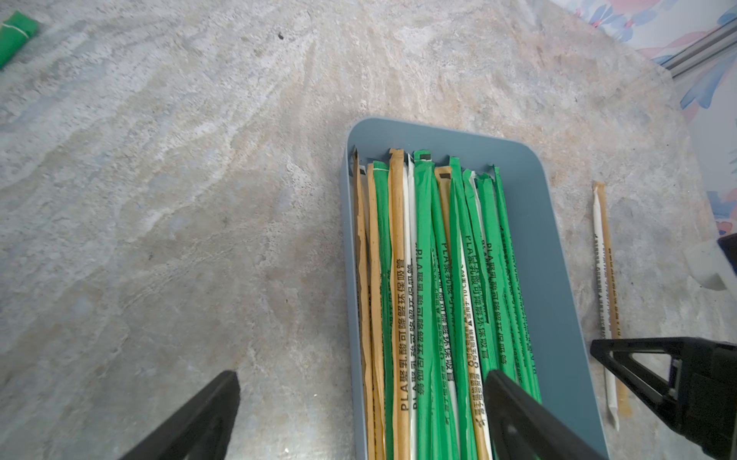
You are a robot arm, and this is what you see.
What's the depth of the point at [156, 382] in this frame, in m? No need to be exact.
0.14 metres

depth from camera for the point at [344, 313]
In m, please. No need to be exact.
0.18 metres

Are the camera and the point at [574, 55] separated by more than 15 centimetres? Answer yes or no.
Yes

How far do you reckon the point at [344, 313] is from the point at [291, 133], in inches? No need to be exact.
5 inches

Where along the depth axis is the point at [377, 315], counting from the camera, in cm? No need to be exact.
17 centimetres

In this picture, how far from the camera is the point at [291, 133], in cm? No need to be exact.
20 centimetres

